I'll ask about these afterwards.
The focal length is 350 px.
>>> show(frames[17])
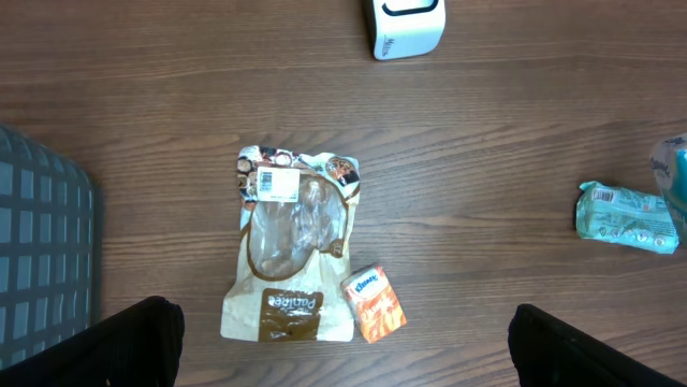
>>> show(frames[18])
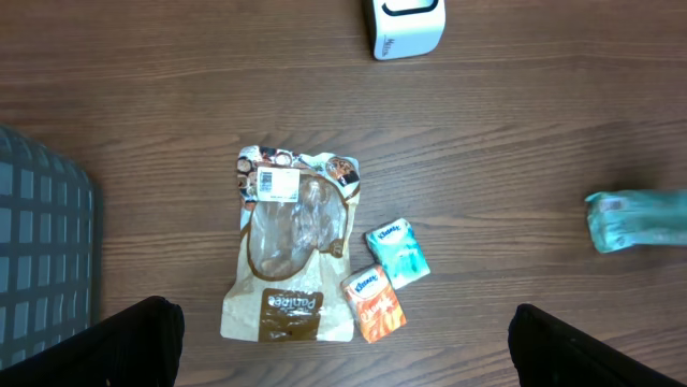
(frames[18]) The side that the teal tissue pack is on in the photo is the right.
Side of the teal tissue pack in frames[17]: right.
